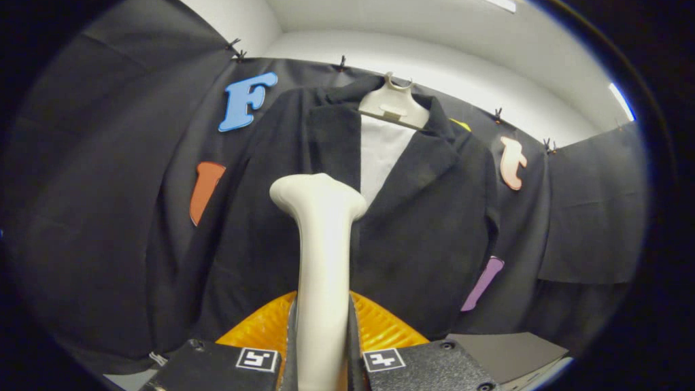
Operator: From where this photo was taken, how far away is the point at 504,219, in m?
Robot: roughly 0.778 m
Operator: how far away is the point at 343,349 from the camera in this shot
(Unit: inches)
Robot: roughly 3.3 in
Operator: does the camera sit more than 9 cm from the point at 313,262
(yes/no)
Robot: yes
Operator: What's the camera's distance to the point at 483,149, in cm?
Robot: roughly 35.5 cm
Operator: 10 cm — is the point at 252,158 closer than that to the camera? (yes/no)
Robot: no
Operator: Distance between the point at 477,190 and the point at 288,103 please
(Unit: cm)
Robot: roughly 34.6 cm
